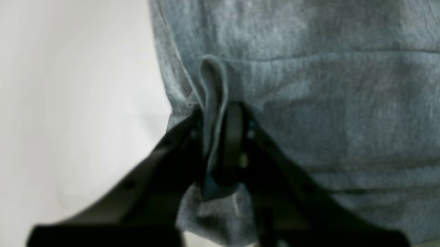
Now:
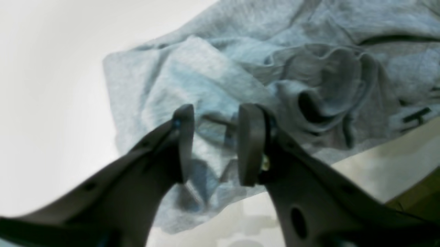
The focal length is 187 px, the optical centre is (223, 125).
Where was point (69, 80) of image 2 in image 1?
out of view
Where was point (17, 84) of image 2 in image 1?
out of view
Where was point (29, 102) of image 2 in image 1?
out of view
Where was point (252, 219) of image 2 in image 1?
out of view
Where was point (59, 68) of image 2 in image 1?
out of view
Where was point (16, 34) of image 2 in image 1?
out of view
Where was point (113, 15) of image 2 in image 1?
out of view
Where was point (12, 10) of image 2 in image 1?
out of view
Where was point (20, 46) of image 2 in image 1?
out of view
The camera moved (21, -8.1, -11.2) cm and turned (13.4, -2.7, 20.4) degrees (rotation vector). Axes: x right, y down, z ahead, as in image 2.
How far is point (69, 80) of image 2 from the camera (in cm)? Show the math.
In image 1: out of view, so can't triangulate
Estimated depth ≈ 17.2 cm
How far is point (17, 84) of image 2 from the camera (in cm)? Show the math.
In image 1: out of view, so can't triangulate
Estimated depth ≈ 17.0 cm
